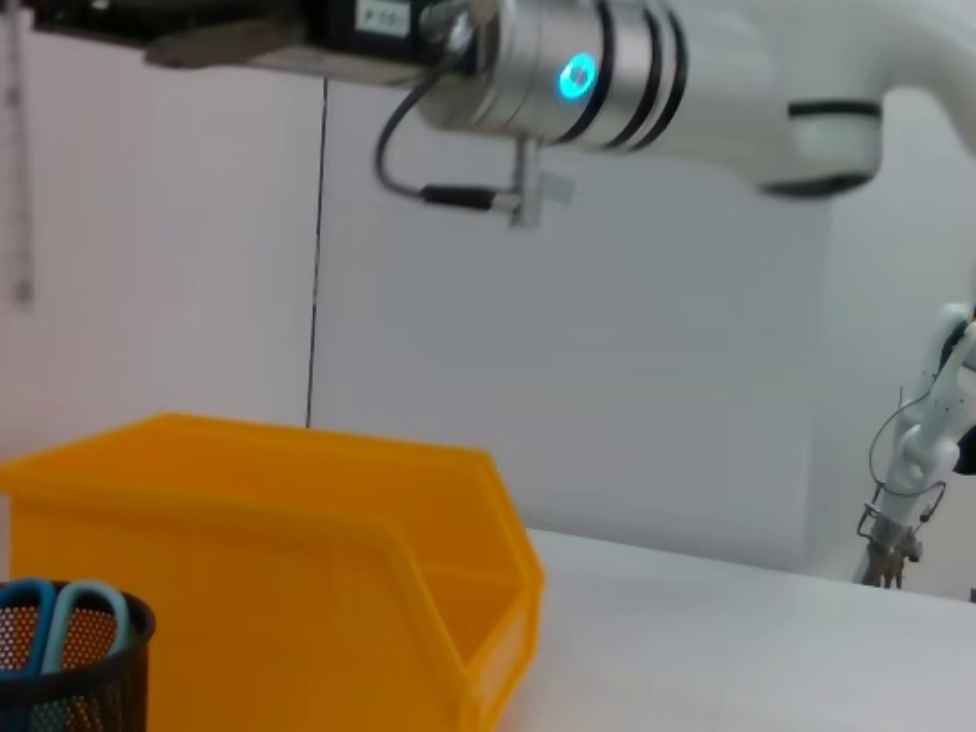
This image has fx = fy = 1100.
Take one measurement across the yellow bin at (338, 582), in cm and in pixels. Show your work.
Physical size ≈ 23.9 cm
Edges: (11, 573), (541, 573)
Size in the image = 541 − 11 = 530 px
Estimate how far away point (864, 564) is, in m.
1.942
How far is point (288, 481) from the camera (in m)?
0.570
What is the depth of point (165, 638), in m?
0.458
